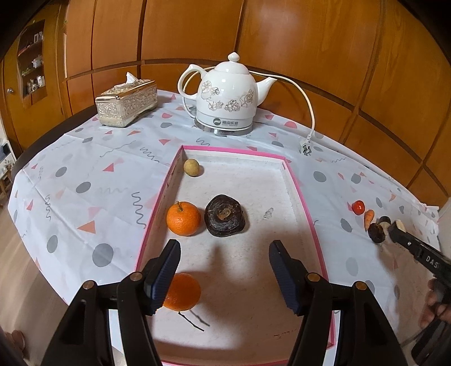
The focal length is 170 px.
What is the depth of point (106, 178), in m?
0.244
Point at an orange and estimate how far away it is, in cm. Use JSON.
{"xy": [183, 292], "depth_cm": 12.0}
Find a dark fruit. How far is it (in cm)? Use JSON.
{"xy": [224, 219], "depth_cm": 19.0}
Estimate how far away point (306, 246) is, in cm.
19.2
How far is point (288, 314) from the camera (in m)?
0.139
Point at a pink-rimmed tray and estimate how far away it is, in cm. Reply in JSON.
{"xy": [243, 315], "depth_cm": 13.8}
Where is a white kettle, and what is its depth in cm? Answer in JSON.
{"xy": [227, 97], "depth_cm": 31.8}
